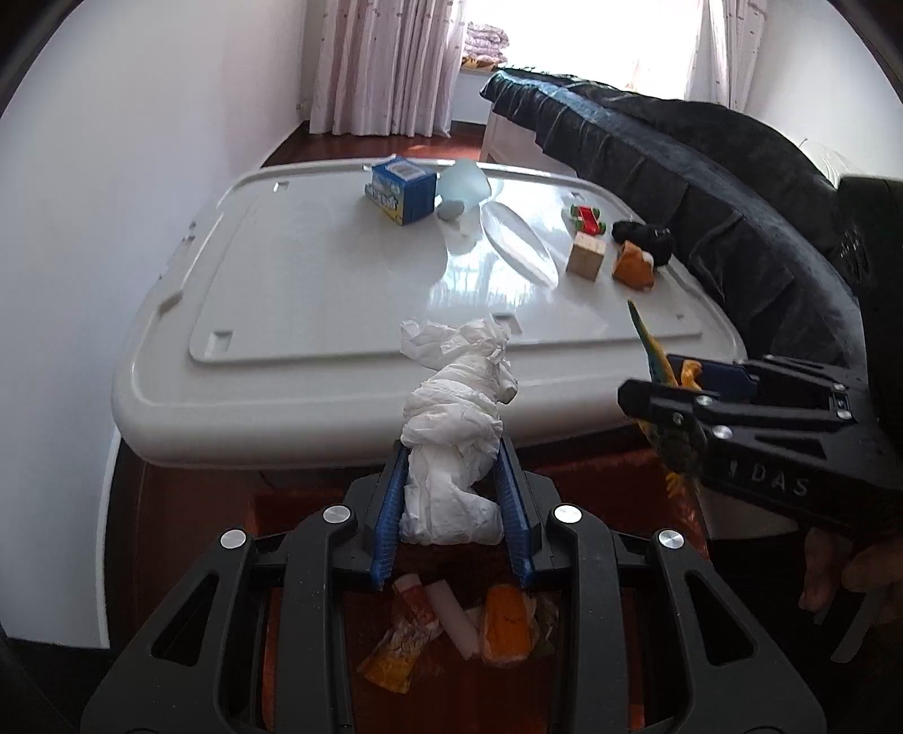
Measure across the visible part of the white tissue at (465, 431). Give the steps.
True size ≈ 3.0 cm
Edge pixels: (402, 431), (501, 432)
Size in the image = √((501 - 402)² + (432 - 431)²) = 99 px
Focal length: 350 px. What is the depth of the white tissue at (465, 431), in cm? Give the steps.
Distance from the camera = focal length · true size / size in the image = 350 · 3.0 / 99 = 10.6 cm
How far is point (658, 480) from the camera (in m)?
0.271
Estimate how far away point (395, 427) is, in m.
0.198
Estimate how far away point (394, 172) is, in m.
0.325
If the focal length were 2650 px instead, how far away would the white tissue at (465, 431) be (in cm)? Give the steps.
Distance from the camera = focal length · true size / size in the image = 2650 · 3.0 / 99 = 80.3 cm
